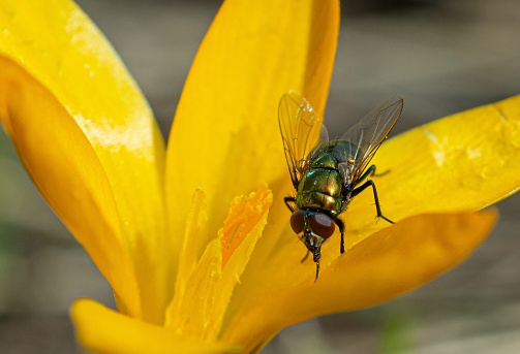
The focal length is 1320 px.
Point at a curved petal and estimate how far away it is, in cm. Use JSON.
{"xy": [363, 272], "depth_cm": 5.6}
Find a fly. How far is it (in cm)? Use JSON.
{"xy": [330, 167], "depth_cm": 6.8}
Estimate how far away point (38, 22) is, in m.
0.068
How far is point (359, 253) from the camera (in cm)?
5.7
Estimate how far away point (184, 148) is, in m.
0.070
